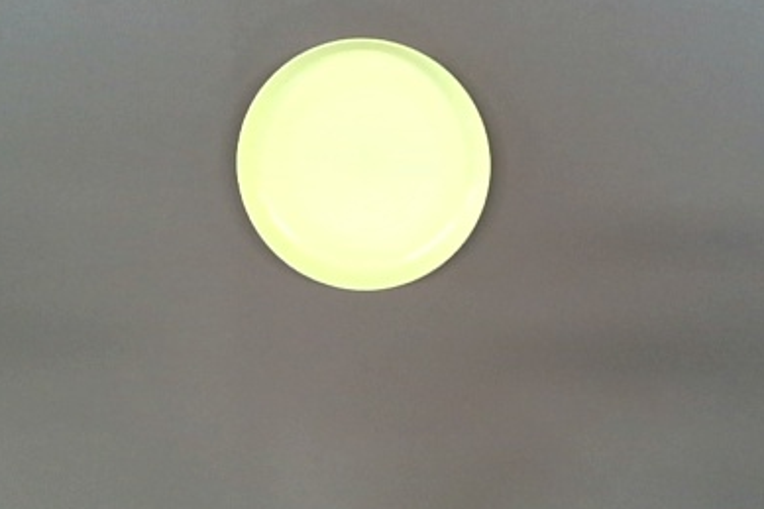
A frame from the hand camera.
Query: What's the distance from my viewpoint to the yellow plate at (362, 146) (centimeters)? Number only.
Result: 56
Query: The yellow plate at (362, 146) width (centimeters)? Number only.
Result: 18
